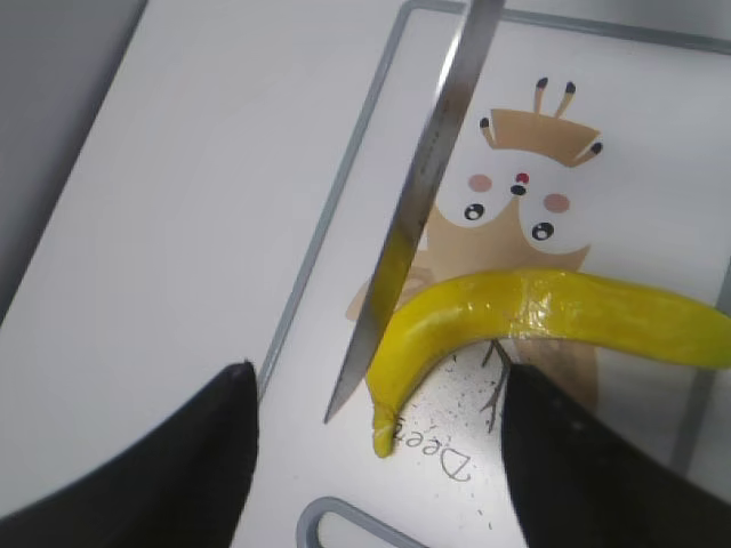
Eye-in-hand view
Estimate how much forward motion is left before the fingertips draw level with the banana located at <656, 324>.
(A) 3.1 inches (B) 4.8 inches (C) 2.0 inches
B
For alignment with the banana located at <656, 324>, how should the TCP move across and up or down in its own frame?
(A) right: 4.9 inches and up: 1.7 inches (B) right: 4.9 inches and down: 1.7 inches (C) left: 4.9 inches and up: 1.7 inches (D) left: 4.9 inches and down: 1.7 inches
B
